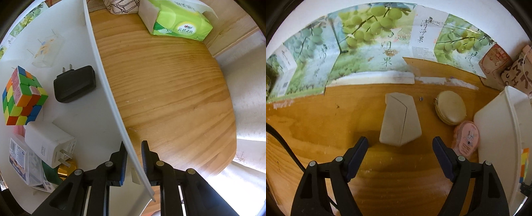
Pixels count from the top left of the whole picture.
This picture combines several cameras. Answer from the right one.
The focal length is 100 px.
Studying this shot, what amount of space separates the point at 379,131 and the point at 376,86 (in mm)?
68

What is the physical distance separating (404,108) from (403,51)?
140 mm

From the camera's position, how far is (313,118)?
0.394 ft

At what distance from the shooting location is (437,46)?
0.18 metres

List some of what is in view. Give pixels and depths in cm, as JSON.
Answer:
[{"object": "beige case", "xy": [399, 120], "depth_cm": 10.9}, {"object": "wooden table", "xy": [315, 116], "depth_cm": 12.2}]

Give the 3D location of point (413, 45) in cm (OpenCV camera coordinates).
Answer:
(3.1, -14.2, 18.8)

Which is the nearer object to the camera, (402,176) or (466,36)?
(402,176)

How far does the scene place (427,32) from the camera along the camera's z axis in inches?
6.08

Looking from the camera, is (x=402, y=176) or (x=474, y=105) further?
(x=474, y=105)

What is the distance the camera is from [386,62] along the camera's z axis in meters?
0.17

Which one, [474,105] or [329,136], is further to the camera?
[474,105]

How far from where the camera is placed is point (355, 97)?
0.14 m

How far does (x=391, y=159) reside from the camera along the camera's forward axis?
0.12m

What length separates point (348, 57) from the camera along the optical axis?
0.557ft

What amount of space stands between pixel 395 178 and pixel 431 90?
13.9 cm

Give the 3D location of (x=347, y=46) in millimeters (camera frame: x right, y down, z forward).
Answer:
(-111, -140, 168)

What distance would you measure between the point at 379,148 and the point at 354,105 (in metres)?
0.07

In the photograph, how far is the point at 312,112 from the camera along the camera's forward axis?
123 millimetres
